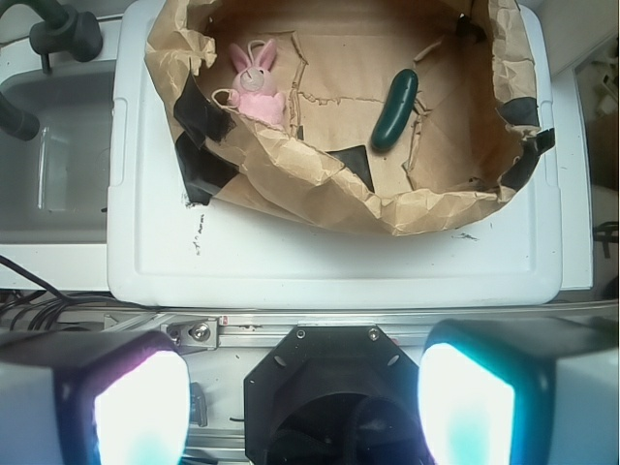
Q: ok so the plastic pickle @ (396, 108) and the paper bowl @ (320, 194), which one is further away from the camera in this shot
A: the plastic pickle
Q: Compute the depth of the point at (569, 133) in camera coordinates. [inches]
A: 11.3 in
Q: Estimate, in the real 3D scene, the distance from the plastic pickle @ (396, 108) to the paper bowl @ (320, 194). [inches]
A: 5.4 in
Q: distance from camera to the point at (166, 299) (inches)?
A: 11.2 in
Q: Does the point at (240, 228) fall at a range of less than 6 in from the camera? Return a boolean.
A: false
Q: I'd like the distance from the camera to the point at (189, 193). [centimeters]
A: 28.9 cm
